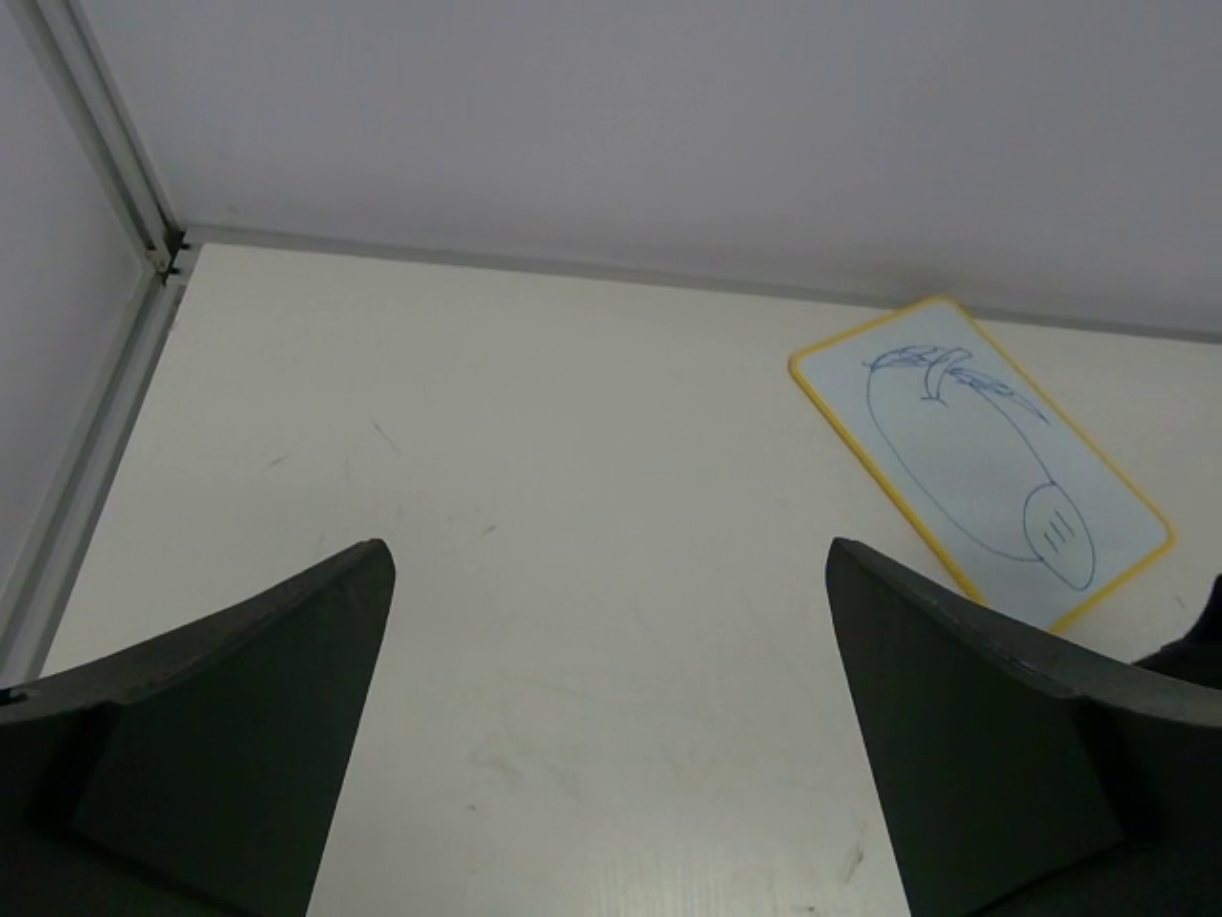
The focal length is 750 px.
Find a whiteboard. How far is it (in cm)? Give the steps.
Location: (1033, 520)
Endpoints: (863, 327), (1100, 594)
Apparent size = sqrt((1100 - 863)^2 + (594 - 327)^2) = 357 px
Physical size: about 29.5 cm
Depth = focal length * physical size / apparent size = 750 * 29.5 / 357 = 62.0 cm
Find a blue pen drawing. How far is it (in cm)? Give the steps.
Location: (951, 421)
Endpoints: (888, 350), (1095, 570)
Apparent size = sqrt((1095 - 888)^2 + (570 - 350)^2) = 302 px
Physical size: about 24.8 cm
Depth = focal length * physical size / apparent size = 750 * 24.8 / 302 = 61.6 cm
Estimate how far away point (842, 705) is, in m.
0.504
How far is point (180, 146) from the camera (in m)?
0.586
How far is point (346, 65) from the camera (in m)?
0.534
